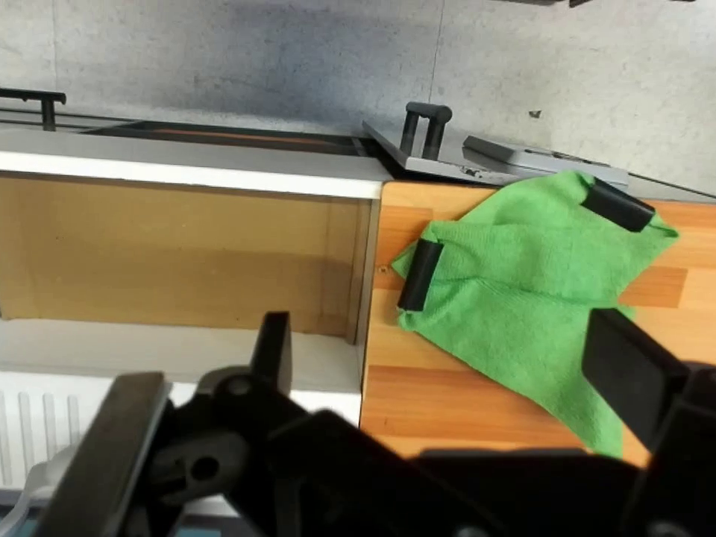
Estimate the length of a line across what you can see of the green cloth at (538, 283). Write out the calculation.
Physical size ≈ 15.7 cm
Endpoints: (509, 388), (569, 172)
Apparent size = √((569 − 509)² + (388 − 172)²) = 224 px
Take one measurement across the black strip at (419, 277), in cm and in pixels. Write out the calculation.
Physical size ≈ 5.1 cm
Endpoints: (409, 310), (431, 241)
Apparent size = √((431 − 409)² + (310 − 241)²) = 72 px
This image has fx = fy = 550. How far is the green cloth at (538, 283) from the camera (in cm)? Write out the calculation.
Distance = focal length × physical size ÷ apparent size = 550 × 15.7 ÷ 224 = 38.5 cm
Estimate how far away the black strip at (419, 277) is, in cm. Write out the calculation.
Distance = focal length × physical size ÷ apparent size = 550 × 5.1 ÷ 72 = 39.0 cm
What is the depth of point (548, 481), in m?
0.091
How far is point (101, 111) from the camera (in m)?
0.919
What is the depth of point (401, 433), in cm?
43.2
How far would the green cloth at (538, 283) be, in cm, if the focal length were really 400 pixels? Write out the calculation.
Distance = focal length × physical size ÷ apparent size = 400 × 15.7 ÷ 224 = 28.0 cm
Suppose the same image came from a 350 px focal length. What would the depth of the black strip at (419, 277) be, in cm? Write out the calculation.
Distance = focal length × physical size ÷ apparent size = 350 × 5.1 ÷ 72 = 24.8 cm
